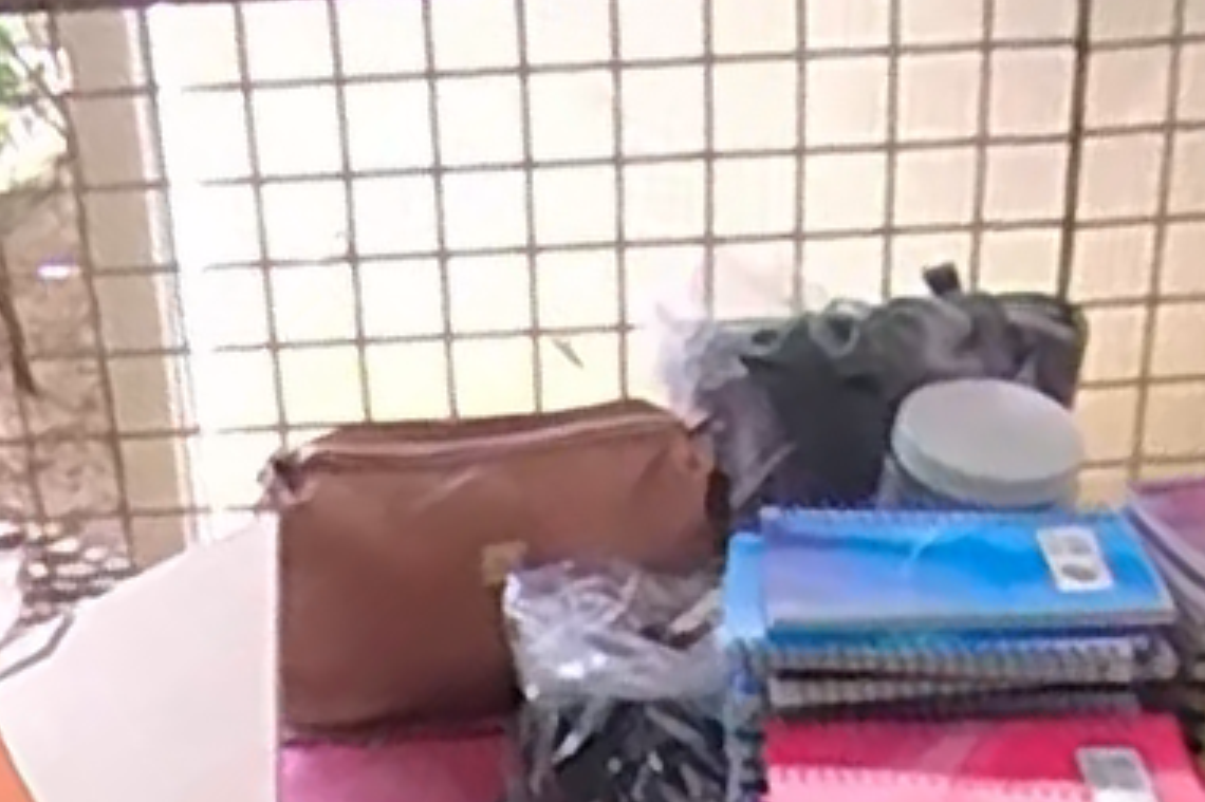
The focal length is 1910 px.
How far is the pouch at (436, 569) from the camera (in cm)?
102.8
